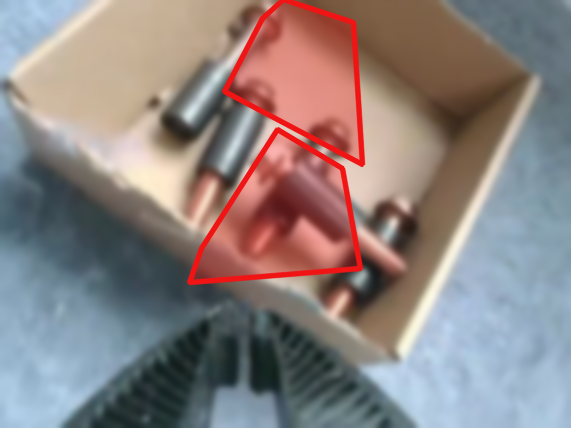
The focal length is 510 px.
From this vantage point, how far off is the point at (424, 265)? 8 inches.
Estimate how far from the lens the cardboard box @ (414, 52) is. 10 inches.
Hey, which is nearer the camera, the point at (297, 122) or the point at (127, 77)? The point at (127, 77).
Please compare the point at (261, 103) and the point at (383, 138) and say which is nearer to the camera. The point at (261, 103).
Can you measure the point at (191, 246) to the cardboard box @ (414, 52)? 6 inches.
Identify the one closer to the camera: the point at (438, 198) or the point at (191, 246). The point at (191, 246).
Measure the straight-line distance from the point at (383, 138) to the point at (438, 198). 2 inches.
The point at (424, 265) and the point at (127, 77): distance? 5 inches.
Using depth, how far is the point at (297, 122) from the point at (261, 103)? 1 inch.
